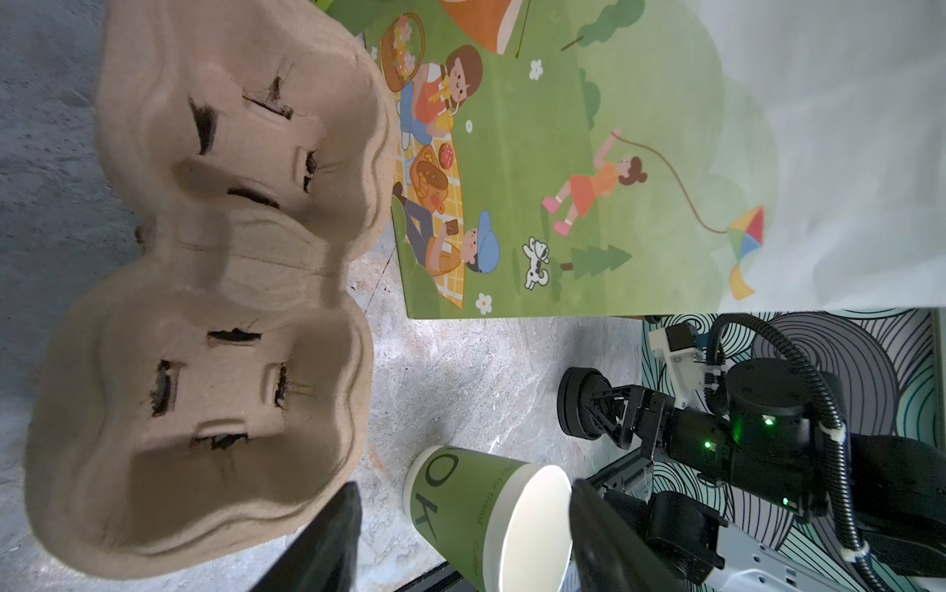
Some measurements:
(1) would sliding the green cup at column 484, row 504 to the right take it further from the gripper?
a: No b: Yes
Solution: b
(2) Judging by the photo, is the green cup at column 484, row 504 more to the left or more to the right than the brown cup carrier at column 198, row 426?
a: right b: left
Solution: a
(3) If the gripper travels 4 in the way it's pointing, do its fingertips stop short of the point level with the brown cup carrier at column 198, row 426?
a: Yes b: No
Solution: b
